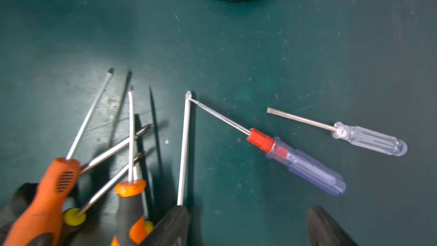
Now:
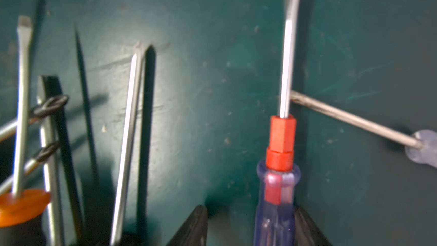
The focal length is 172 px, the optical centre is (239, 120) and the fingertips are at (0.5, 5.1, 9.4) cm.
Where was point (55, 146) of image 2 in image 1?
[141, 154]
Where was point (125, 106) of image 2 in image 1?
[182, 127]
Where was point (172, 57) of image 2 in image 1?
[205, 97]
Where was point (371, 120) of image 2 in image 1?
[312, 119]
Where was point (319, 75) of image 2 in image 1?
[284, 99]
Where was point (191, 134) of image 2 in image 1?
[218, 138]
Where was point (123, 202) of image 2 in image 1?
[184, 179]
